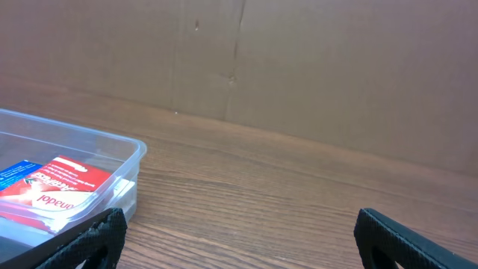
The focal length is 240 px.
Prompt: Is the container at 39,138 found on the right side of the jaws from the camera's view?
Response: No.

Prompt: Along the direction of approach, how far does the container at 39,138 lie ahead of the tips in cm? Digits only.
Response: 21.5

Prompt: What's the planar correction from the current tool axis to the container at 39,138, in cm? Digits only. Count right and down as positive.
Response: -26.6, 6.8

